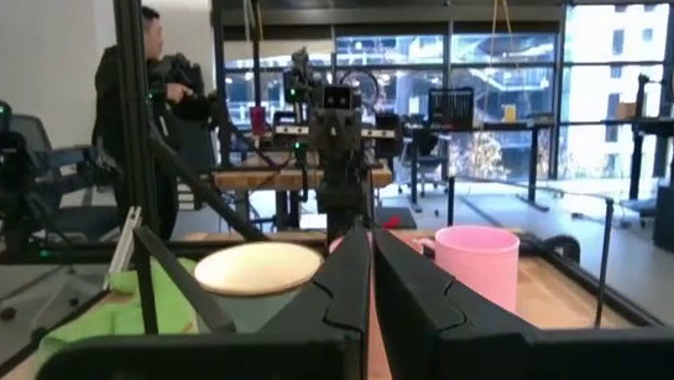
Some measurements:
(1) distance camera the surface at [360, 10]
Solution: Roughly 4.603 meters.
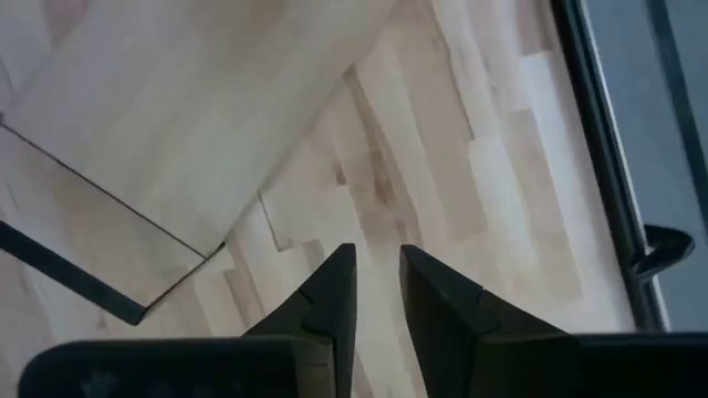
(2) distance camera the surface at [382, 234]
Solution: Roughly 0.379 meters.
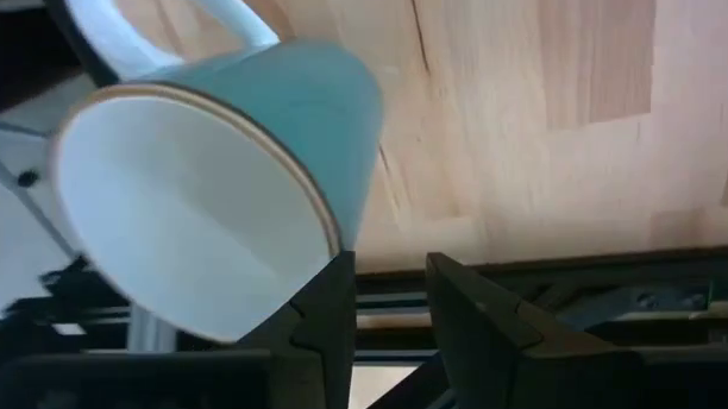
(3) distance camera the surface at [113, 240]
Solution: Roughly 0.128 meters.
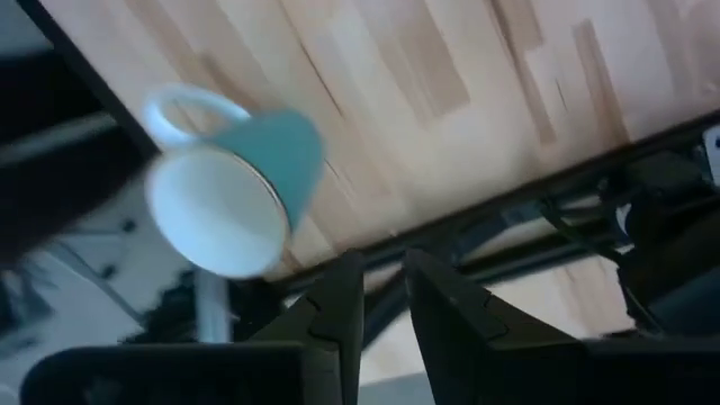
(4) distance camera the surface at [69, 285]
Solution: Roughly 1.654 meters.
